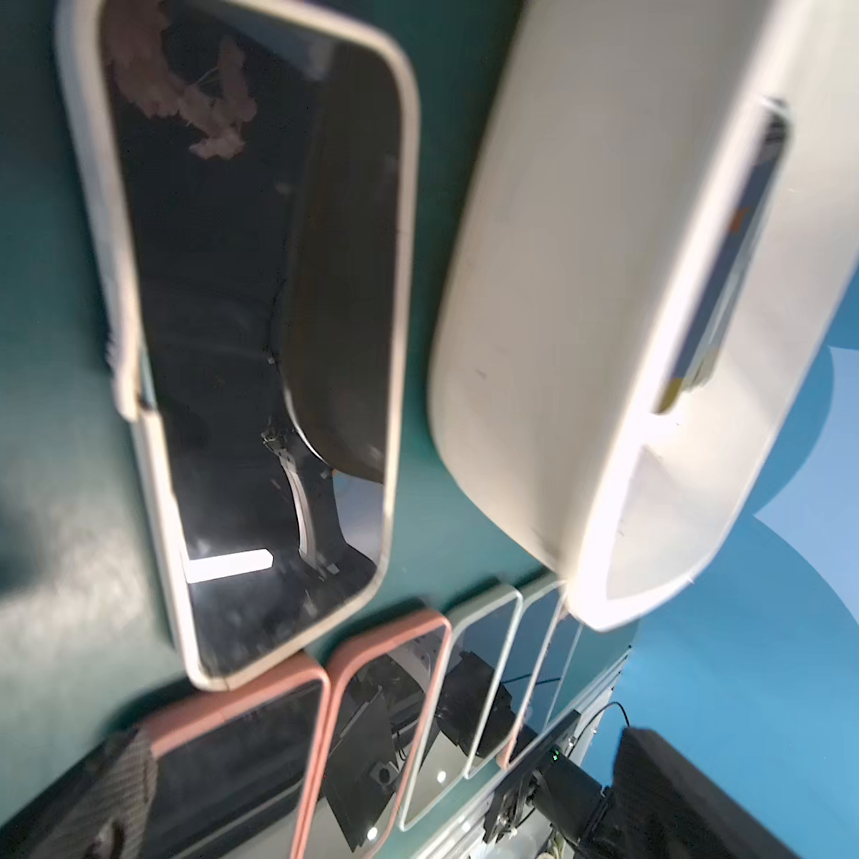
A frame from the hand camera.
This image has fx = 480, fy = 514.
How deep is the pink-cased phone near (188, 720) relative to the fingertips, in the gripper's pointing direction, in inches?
1.3 in

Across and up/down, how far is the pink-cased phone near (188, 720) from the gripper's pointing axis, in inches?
Left 2.3 in; down 1.5 in

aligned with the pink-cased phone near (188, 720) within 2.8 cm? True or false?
False

